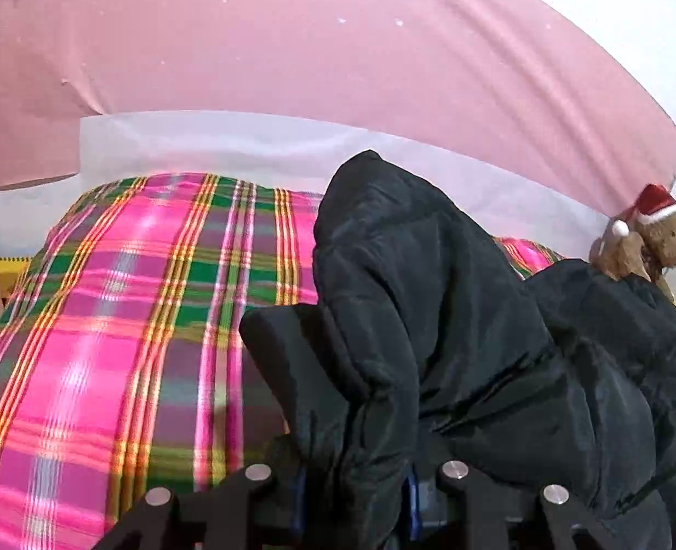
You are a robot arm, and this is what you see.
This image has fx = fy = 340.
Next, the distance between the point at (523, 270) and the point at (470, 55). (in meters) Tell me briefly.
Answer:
Measured point to point, the point at (523, 270) and the point at (470, 55) are 0.485 m apart.
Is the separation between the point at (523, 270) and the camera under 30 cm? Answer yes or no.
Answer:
No
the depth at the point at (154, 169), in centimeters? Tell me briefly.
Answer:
The camera is separated from the point at (154, 169) by 58.7 cm.
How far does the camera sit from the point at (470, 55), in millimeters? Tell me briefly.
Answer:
The point at (470, 55) lies at roughly 542 mm from the camera.
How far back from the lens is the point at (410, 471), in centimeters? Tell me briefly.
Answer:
The range from the camera to the point at (410, 471) is 7.1 cm.
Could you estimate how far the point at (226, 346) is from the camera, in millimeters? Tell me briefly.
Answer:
The distance from the camera to the point at (226, 346) is 307 mm.
